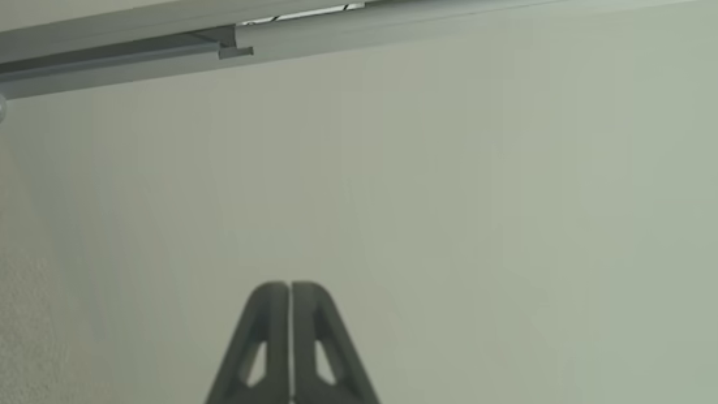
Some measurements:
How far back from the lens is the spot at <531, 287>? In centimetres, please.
It's roughly 82.2cm from the lens.

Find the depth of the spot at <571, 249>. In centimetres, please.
79.8cm, roughly.

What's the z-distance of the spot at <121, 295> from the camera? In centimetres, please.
76.1cm.

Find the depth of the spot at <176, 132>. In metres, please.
0.667m from the camera.

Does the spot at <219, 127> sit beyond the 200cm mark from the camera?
No.

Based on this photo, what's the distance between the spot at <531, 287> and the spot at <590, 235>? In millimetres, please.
Somewhere around 96mm.

